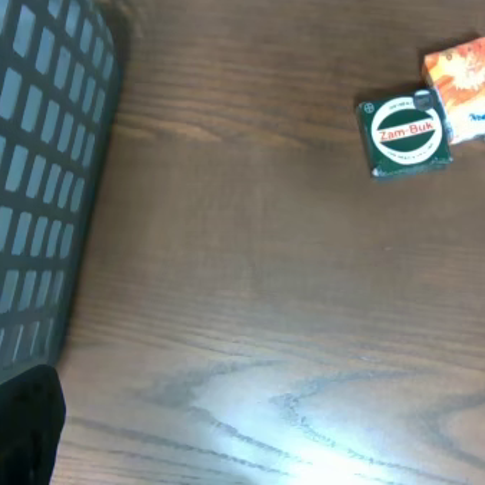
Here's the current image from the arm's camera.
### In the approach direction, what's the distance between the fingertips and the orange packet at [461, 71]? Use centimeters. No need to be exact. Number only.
32

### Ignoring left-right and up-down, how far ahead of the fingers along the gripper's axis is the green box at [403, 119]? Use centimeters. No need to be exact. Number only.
30

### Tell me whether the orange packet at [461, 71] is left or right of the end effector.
right

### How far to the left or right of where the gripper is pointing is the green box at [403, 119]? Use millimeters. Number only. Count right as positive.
+97

